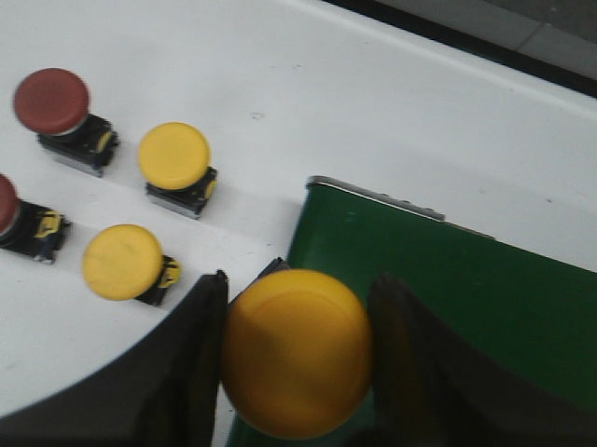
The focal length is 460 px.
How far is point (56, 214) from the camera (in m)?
0.267
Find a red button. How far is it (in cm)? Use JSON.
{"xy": [52, 95], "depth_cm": 24.9}
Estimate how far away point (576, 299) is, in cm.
26.5
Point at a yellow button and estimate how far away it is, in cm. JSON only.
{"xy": [174, 153], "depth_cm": 24.9}
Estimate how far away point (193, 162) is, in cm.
24.9
